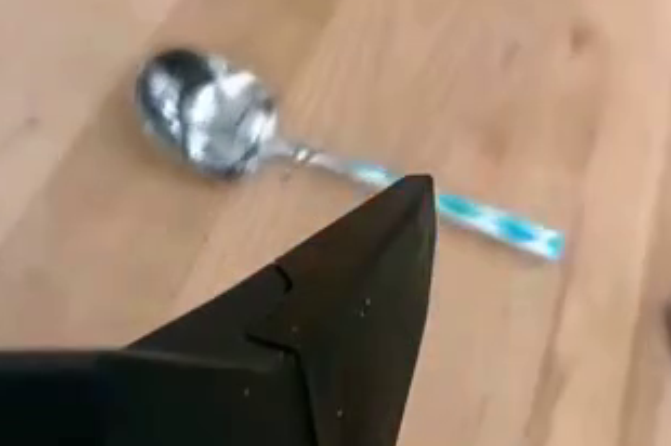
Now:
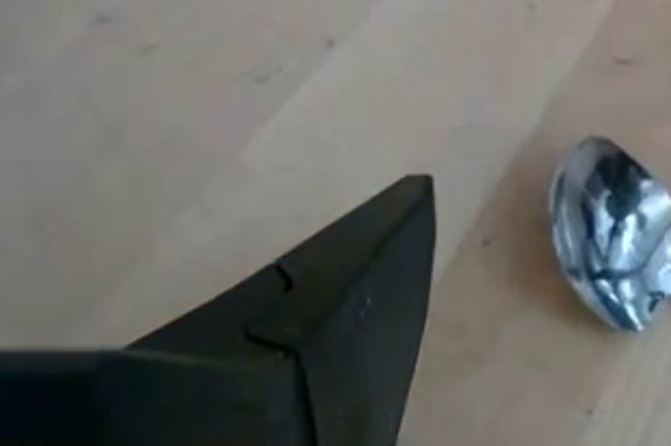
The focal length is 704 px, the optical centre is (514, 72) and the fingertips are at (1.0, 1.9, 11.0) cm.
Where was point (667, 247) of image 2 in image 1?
[264, 121]
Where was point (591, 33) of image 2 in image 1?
out of view
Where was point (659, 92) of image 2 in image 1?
[260, 10]
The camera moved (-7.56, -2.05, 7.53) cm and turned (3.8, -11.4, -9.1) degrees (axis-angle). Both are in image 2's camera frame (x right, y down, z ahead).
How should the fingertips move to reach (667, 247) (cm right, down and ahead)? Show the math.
In image 1: (264, 121)
Lens distortion: small
With the camera's turn undone = (264, 121) rotated by (-3.8, 11.4, 9.1) degrees = (404, 137)
Disparity in x = 404 - 667 = -263 px
Pixels from centre = 404 - 514 = -110 px
Depth = (focal length * move right - pixels from centre * move ahead) / disparity = (704 * (-7.56) - (-110) * 7.53) / (-263) = (-5322.24 - (-828.3)) / (-263) = -4493.94 / (-263) = 17.1 cm
Right of the camera = (x - centre x) * depth / focal length = (667 - 514) * 17.1 / 704 = 3.7 cm
Down from the camera = (y - centre y) * depth / focal length = (247 - 72) * 17.1 / 704 = 4.3 cm
From the fingertips = (right, down, depth) - fingertips = (3.7, 4.3, 17.1) - (1.0, 1.9, 11.0) = (2.7, 2.4, 6.1) cm
Between the fingers? no
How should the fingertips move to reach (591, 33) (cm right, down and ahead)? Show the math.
In image 1: out of view, so can't triangulate
Estimated depth ~ 18.5 cm
Right of the camera = (x - centre x) * depth / focal length = (591 - 514) * 18.5 / 704 = 2.0 cm
Down from the camera = (y - centre y) * depth / focal length = (33 - 72) * 18.5 / 704 = -1.0 cm
From the fingertips = (right, down, depth) - fingertips = (2.0, -1.0, 18.5) - (1.0, 1.9, 11.0) = (1.0, -2.9, 7.5) cm
Between the fingers? no
